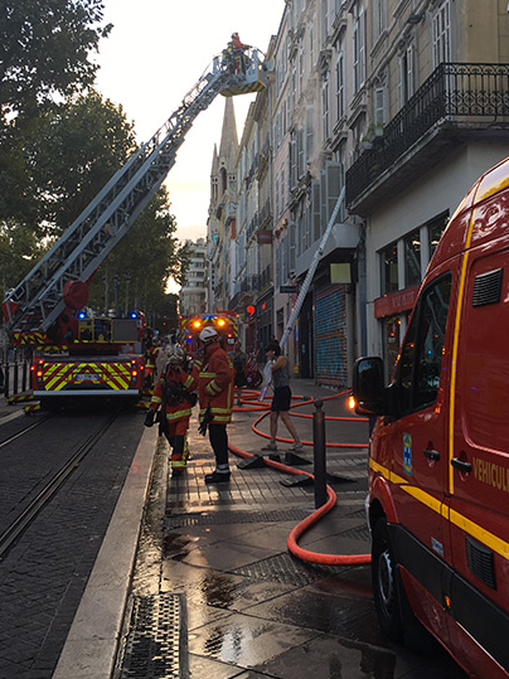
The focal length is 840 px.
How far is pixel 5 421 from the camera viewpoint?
1782cm

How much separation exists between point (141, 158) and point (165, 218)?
86.5 ft

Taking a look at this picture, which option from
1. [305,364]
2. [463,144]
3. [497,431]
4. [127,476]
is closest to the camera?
[497,431]

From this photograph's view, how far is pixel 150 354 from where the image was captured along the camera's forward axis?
2464 centimetres

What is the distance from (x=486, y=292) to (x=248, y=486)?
6591 millimetres

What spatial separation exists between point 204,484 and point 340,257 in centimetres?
1621

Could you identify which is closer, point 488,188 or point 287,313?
point 488,188

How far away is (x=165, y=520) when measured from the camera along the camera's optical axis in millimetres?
7756

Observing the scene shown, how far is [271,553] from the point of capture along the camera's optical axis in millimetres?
6407

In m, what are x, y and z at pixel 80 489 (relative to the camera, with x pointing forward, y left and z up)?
(9.32, 1.89, -1.62)

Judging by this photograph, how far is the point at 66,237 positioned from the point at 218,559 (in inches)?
658

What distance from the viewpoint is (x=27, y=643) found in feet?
15.1

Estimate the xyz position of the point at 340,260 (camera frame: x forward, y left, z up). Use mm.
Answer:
(25173, -2611, 2401)

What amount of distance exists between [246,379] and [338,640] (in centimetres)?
2136

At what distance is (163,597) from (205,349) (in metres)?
4.91

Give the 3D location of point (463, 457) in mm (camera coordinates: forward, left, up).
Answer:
(3253, -806, -456)

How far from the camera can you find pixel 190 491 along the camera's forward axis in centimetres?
917

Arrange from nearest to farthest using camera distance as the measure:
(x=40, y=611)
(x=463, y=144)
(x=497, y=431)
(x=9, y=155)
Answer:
(x=497, y=431) < (x=40, y=611) < (x=463, y=144) < (x=9, y=155)

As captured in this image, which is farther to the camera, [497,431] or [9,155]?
[9,155]

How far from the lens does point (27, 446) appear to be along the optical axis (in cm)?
1331

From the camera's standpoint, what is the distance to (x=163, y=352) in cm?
2994

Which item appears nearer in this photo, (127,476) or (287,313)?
(127,476)

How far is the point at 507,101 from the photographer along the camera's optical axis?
571 inches
